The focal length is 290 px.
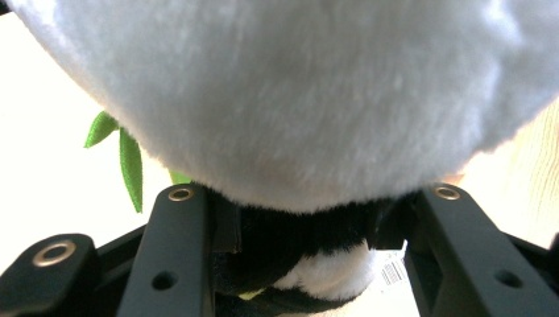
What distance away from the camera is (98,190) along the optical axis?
0.653ft

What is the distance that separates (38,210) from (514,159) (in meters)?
0.344

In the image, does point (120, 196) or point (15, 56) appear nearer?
point (120, 196)

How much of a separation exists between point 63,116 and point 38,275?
24.4cm

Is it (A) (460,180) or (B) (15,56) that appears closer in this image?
(A) (460,180)

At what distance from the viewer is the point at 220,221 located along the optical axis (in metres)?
0.083

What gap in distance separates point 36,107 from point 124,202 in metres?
0.145

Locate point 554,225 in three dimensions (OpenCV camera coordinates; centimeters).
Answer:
(18.0, 4.4, 18.5)

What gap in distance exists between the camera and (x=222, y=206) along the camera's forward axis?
82 mm

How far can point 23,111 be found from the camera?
247 mm

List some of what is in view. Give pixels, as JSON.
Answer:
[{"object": "plush", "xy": [290, 99]}]

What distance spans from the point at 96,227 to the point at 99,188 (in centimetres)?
3.1

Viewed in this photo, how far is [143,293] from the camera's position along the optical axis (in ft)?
0.158

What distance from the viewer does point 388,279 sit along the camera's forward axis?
0.535ft

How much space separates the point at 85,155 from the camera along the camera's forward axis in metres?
0.218

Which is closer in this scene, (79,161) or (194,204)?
(194,204)

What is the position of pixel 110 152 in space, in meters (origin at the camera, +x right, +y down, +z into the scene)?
(-0.130, -0.004, 0.219)

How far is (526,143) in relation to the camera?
0.225 metres
